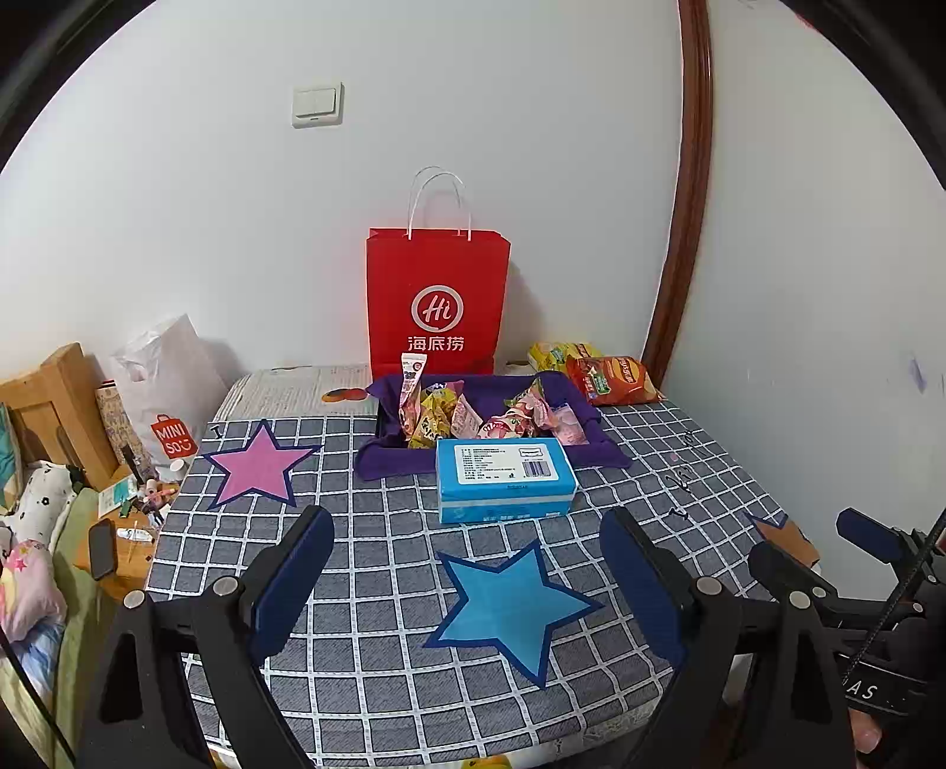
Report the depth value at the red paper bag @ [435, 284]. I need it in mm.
About 549 millimetres from the camera.
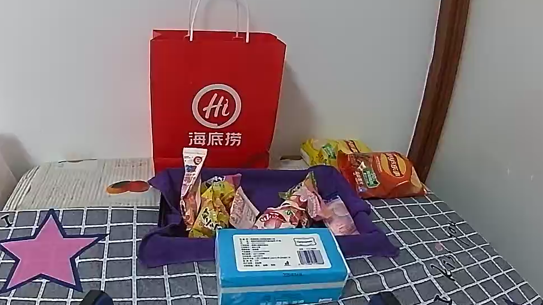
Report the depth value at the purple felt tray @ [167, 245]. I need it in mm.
About 449 millimetres from the camera.
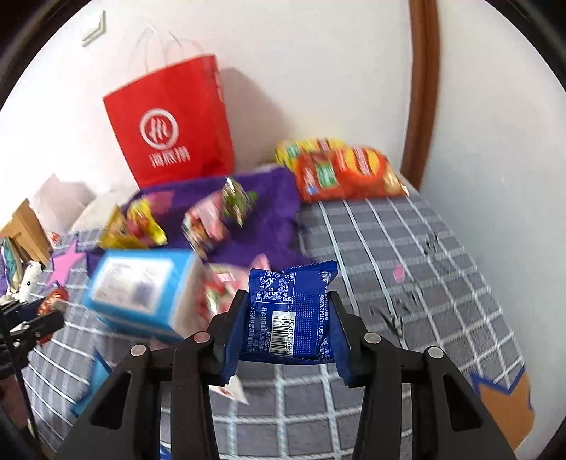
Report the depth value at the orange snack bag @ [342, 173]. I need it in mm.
About 344 millimetres from the camera.
